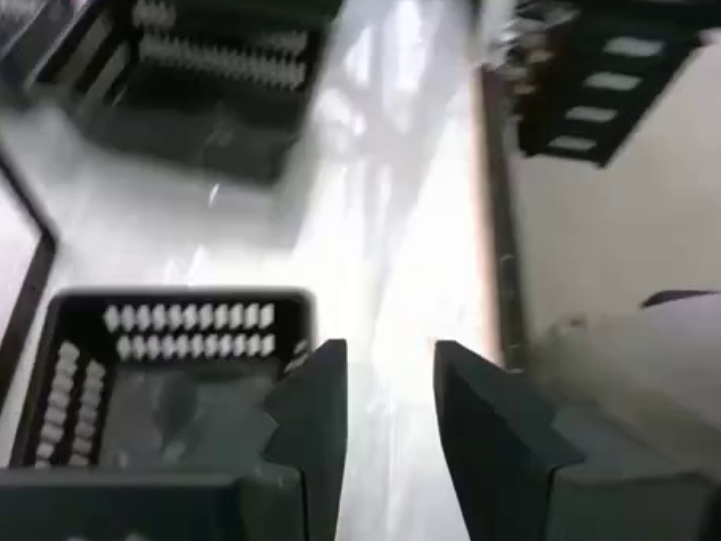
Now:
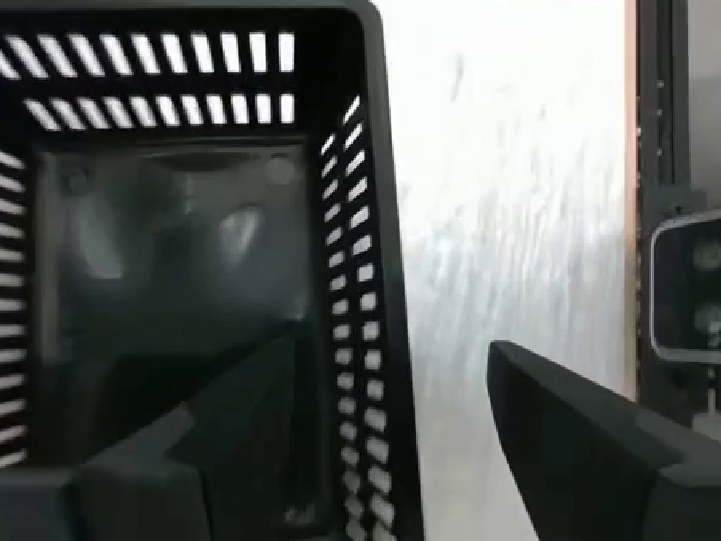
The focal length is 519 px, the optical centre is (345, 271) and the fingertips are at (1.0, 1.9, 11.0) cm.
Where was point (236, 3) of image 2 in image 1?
[243, 291]
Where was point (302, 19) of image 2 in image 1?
[277, 298]
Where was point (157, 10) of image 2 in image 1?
[204, 294]
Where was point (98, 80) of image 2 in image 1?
[161, 330]
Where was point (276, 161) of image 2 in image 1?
[259, 378]
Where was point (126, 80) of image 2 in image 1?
[176, 330]
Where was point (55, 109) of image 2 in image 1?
[133, 345]
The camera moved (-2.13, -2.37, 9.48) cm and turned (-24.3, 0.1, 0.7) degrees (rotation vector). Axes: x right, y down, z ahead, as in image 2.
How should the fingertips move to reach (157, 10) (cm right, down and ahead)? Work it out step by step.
Match in image 1: (204, 294)
Lens distortion: too large to triangulate
Depth by eye ~ 11.3 cm
Right of the camera = (x - centre x) * depth / focal length = (157 - 345) * 11.3 / 519 = -4.1 cm
Down from the camera = (y - centre y) * depth / focal length = (10 - 271) * 11.3 / 519 = -5.7 cm
From the fingertips = (right, down, depth) - fingertips = (-4.1, -5.7, 11.3) - (1.0, 1.9, 11.0) = (-5.1, -7.6, 0.3) cm
Is that point where the fingertips would close? no
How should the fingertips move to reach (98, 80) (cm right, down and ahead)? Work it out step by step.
Match in image 1: (161, 330)
Lens distortion: small
Without the rotation = (161, 330) rotated by (24.3, -0.1, -0.7) degrees = (151, 107)
Parallax in x = 151 - 98 = 53 px
Pixels from centre = 151 - 345 = -194 px
Depth = (focal length * move right - pixels from centre * move ahead) / parallax = (519 * (-2.13) - (-194) * 9.48) / 53 = (-1105.47 - (-1839.12)) / 53 = 733.65 / 53 = 13.8 cm
Right of the camera = (x - centre x) * depth / focal length = (98 - 345) * 13.8 / 519 = -6.6 cm
Down from the camera = (y - centre y) * depth / focal length = (80 - 271) * 13.8 / 519 = -5.1 cm
From the fingertips = (right, down, depth) - fingertips = (-6.6, -5.1, 13.8) - (1.0, 1.9, 11.0) = (-7.6, -7.0, 2.8) cm
Is that point where the fingertips would close? no
